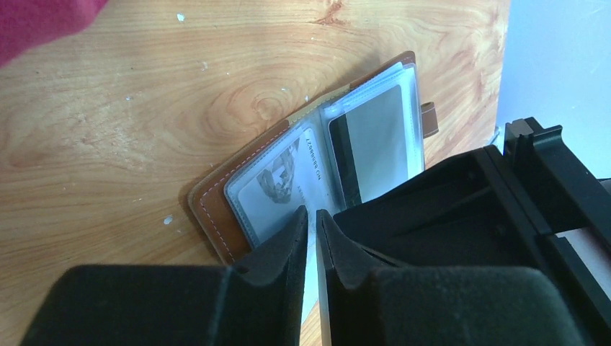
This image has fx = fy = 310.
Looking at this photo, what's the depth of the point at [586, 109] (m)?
0.539 m
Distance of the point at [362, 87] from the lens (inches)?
6.5 in
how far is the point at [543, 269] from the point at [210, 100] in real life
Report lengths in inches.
5.0 in
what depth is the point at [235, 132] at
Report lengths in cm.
12.3 cm
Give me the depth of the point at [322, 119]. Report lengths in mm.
152 mm
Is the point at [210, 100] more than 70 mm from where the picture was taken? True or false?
true
